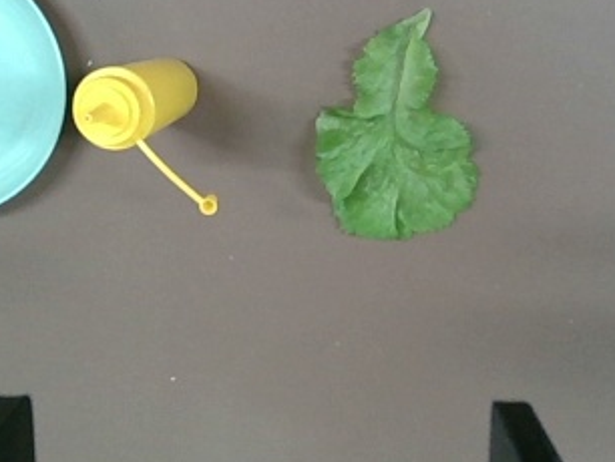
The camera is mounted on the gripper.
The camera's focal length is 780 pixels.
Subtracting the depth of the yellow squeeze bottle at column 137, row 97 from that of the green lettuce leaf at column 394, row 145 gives 5.3 inches.
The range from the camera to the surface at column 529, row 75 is 22.0 inches.
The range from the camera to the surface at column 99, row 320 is 24.7 inches.
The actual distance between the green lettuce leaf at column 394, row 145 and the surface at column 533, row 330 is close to 7.2 inches.
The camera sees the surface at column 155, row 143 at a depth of 23.1 inches.
